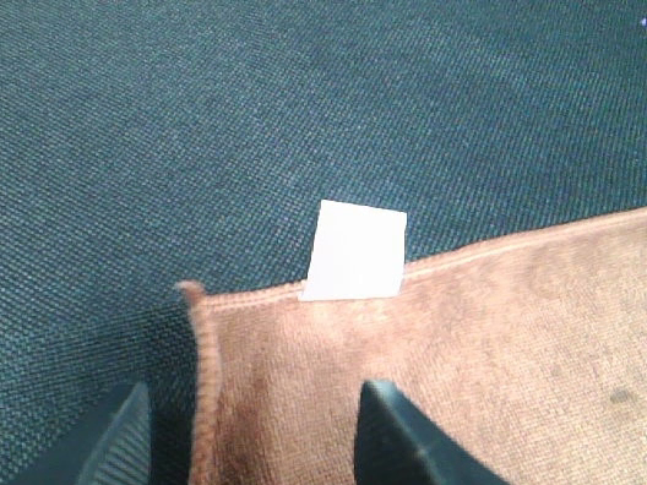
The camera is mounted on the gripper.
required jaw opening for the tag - 1.1 inches
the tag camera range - 7.3 inches
